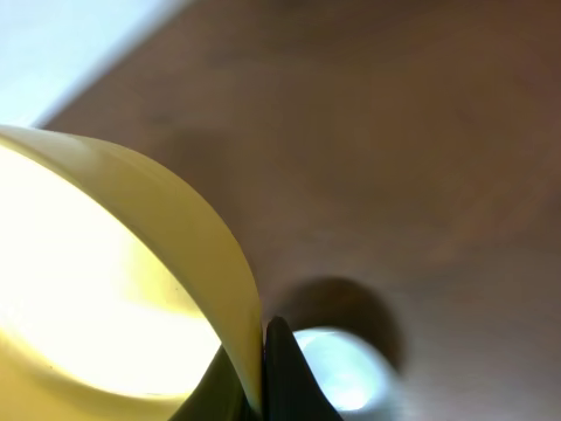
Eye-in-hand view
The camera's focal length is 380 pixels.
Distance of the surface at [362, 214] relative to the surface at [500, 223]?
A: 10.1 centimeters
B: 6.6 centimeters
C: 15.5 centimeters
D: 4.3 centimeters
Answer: A
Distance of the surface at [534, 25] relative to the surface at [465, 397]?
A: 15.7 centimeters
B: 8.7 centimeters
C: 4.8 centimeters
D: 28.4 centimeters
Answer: D
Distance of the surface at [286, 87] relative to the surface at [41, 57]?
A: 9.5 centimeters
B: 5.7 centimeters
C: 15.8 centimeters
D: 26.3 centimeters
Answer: D
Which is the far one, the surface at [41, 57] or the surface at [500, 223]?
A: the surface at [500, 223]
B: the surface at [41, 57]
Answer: B
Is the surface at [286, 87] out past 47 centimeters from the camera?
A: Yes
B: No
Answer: B
